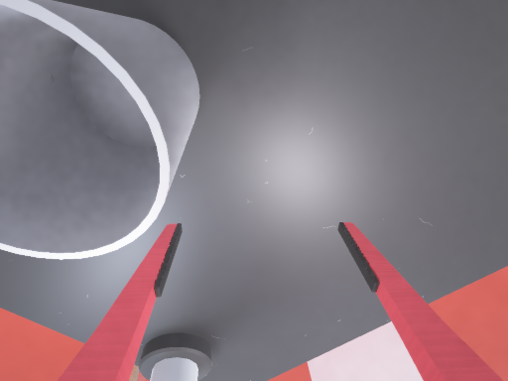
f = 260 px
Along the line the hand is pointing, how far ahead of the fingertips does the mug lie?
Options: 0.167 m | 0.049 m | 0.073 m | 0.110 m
0.073 m
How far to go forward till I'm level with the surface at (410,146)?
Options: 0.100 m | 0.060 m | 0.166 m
0.100 m
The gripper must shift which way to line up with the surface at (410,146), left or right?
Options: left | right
right
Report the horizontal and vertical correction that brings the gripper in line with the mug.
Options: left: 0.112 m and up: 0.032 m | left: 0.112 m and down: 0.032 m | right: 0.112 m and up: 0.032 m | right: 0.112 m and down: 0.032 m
left: 0.112 m and up: 0.032 m
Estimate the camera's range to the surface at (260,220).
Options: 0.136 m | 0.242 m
0.242 m
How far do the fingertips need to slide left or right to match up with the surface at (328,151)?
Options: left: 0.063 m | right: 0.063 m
right: 0.063 m
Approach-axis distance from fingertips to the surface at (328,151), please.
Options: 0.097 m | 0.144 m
0.097 m
